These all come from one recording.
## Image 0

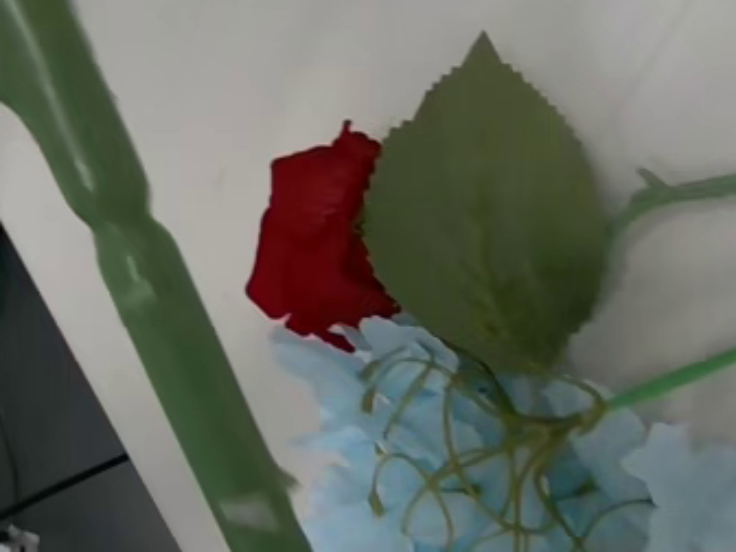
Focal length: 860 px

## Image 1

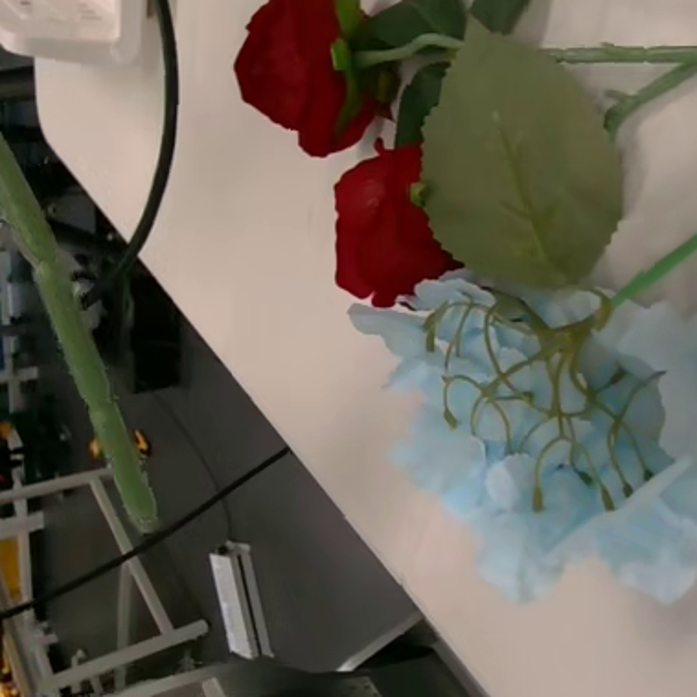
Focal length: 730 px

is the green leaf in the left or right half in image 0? Right
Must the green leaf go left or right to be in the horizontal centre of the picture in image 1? Left
